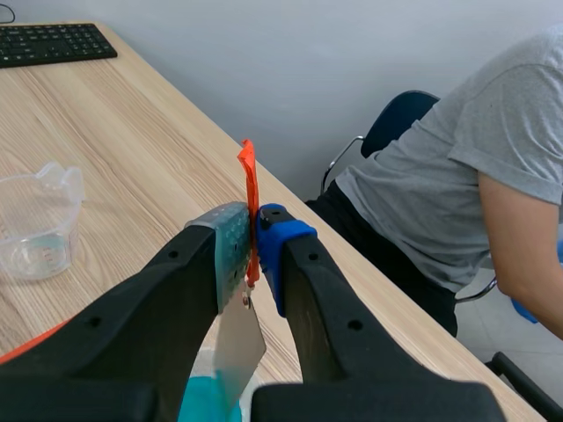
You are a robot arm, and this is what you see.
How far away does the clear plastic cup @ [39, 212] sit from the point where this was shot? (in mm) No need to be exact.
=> About 429 mm
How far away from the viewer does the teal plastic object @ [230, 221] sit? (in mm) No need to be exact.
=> About 112 mm
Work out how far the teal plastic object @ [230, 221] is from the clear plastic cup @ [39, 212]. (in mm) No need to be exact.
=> About 434 mm
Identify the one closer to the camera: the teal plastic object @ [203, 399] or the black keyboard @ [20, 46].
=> The teal plastic object
